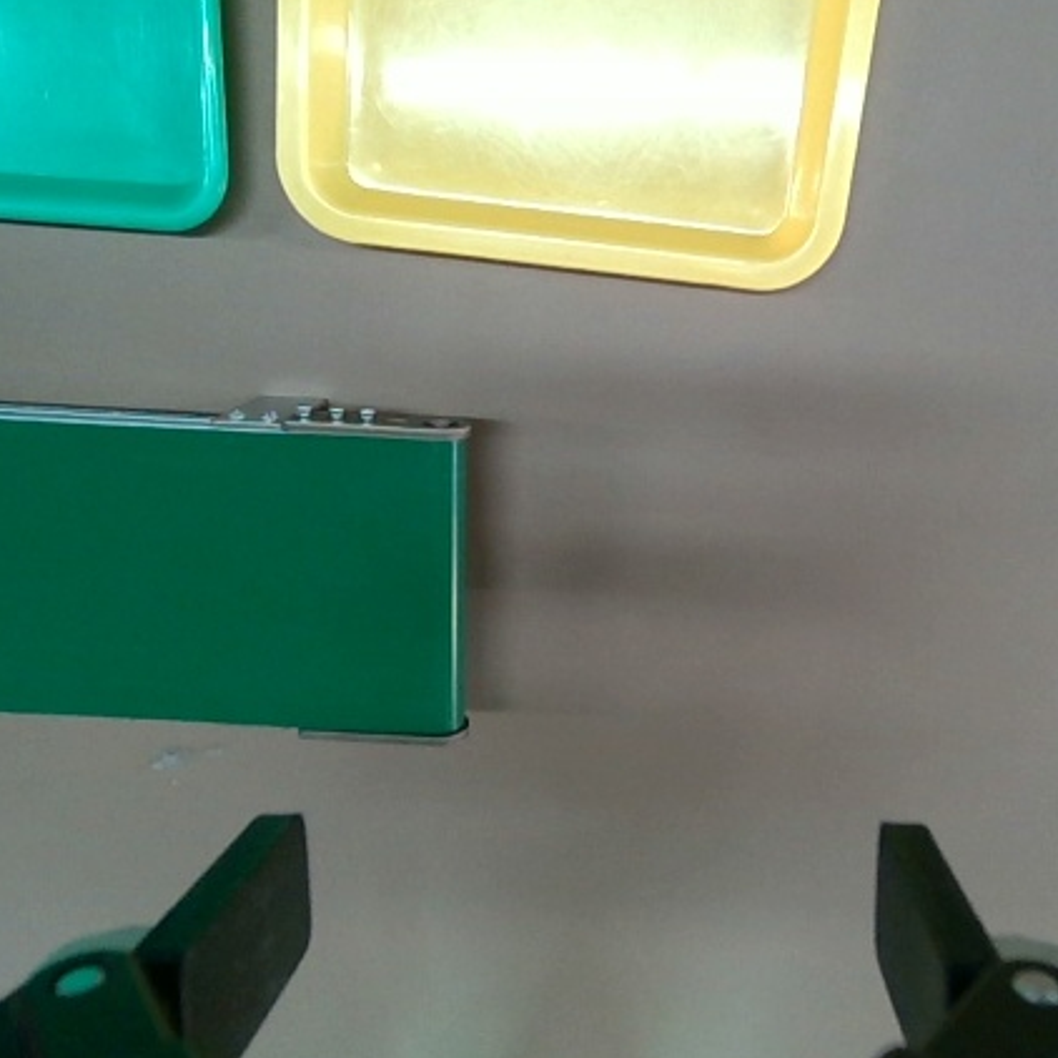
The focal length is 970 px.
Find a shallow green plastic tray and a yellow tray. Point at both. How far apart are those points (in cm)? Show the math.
Shallow green plastic tray: at (38, 23), depth ≈ 45.1 cm
Yellow tray: at (562, 76), depth ≈ 46.2 cm
Offset across the image ≈ 24.6 cm
Depth offset = 46.2 − 45.1 = 1.1 cm
Straight-line distance = √(offset across the image² + depth offset²) = √(24.6² + 1.1²) = 24.6 cm
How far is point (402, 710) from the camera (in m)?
0.48
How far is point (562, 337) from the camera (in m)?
0.50
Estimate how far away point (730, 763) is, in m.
0.57
